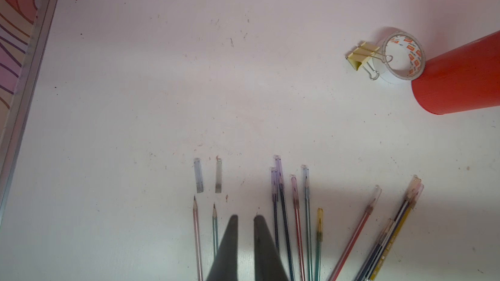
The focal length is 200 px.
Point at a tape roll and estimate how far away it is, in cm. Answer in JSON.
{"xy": [400, 45], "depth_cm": 41.7}
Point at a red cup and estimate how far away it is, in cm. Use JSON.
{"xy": [481, 75], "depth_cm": 30.0}
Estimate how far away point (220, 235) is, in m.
0.328
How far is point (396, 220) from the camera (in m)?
0.357
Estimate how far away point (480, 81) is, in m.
0.304
